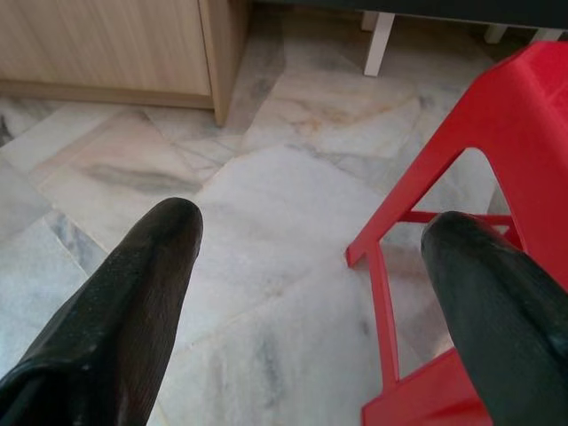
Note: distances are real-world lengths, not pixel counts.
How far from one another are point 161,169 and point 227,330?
381 mm

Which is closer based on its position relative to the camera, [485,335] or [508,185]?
[485,335]

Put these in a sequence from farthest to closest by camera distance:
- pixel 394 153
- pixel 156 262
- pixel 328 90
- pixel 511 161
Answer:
1. pixel 328 90
2. pixel 394 153
3. pixel 511 161
4. pixel 156 262

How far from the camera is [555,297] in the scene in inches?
2.45

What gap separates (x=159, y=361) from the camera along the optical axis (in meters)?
0.07

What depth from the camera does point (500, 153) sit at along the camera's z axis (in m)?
0.29

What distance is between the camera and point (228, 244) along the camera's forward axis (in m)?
0.68

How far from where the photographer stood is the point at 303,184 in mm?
772

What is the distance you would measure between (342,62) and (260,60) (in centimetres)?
23.5

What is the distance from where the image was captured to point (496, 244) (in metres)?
0.08

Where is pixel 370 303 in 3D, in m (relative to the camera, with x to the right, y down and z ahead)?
(0.147, 0.158, 0.630)

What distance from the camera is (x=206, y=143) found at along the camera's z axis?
82.2cm

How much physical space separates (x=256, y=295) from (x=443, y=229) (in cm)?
56.1

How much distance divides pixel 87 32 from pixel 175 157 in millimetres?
283

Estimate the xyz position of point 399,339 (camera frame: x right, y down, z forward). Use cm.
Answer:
(19.2, 21.5, 60.7)

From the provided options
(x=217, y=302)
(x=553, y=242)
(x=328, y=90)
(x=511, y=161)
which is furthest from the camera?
(x=328, y=90)

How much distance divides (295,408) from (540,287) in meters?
0.55

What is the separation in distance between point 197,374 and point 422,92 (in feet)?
2.87

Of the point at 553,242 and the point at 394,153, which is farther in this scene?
the point at 394,153

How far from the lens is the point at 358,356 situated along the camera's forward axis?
22.93 inches

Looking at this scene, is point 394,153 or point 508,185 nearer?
point 508,185

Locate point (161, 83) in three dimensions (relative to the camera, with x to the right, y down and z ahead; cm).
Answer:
(-26.7, -27.6, 75.7)

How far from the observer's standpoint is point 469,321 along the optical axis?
7.9cm
